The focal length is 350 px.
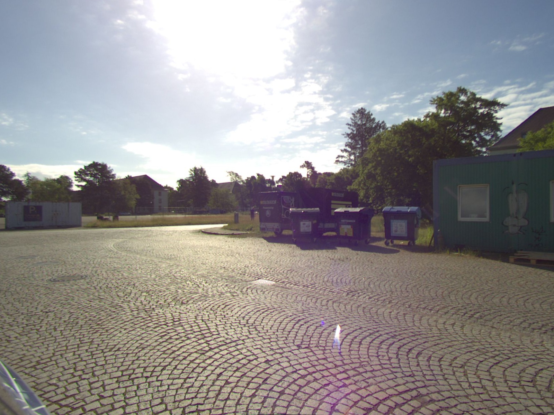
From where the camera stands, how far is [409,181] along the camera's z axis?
31.1 meters

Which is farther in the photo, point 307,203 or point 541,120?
point 541,120

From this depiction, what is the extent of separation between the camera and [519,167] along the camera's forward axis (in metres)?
10.1

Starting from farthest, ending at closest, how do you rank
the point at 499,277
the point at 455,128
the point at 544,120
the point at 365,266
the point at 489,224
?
the point at 544,120 → the point at 455,128 → the point at 489,224 → the point at 365,266 → the point at 499,277

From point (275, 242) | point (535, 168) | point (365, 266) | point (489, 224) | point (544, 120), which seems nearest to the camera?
point (365, 266)

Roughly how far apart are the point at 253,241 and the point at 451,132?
28205 mm

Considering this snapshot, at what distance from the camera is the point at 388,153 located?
32.7 meters

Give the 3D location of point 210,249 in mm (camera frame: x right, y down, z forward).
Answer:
(-2606, 1620, 13612)

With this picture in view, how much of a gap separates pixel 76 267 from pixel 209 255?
400 cm

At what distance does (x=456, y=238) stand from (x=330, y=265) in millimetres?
4838

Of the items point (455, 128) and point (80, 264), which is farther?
point (455, 128)

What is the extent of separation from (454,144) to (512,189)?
2905 cm

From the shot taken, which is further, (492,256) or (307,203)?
(307,203)

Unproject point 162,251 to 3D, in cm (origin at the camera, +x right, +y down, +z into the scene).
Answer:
(-442, 165, 1352)

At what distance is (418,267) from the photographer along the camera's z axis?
342 inches

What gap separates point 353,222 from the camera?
1304 cm

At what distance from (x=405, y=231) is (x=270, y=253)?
4.99m

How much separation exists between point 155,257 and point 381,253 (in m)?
7.67

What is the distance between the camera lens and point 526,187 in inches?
394

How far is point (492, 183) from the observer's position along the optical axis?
1059 cm

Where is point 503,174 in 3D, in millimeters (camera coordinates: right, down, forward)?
(6932, -984, 10404)

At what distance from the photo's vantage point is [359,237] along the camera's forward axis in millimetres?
13029

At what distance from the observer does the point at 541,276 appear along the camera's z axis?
732cm
